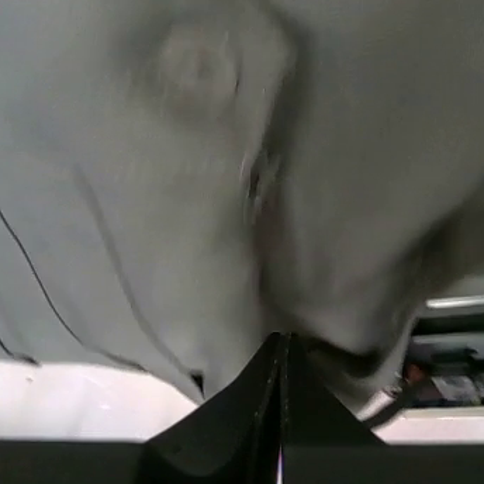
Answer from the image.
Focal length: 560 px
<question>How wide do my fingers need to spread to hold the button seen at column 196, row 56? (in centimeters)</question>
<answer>1.9 centimeters</answer>
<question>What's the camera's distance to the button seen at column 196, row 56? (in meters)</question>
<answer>0.124 meters</answer>
